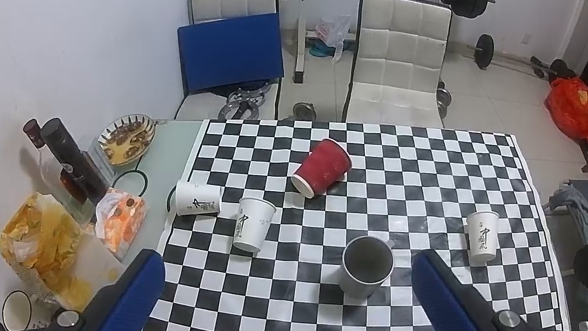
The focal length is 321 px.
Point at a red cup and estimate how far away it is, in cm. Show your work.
Position in the image: (320, 167)
Endpoints: (300, 193), (342, 147)
Size in the image = sqrt((342 - 300)^2 + (193 - 147)^2) = 62 px
Real size: about 12.6 cm
Depth = focal length * real size / size in the image = 321 * 12.6 / 62 = 65.2 cm
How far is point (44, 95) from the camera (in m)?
0.541
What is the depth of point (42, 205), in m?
0.349
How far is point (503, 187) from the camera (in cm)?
66.7
